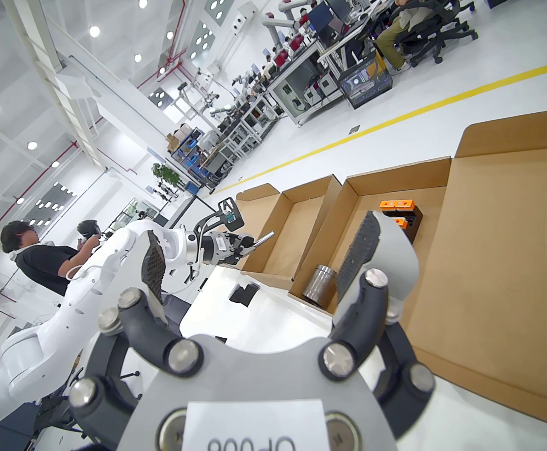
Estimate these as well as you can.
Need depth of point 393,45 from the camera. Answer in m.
2.169 m.
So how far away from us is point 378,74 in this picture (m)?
2.333 m.
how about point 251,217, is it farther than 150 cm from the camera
No.
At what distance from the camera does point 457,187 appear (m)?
0.293 m.
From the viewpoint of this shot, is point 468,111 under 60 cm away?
No.
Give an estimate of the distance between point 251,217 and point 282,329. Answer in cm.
41.3 cm.
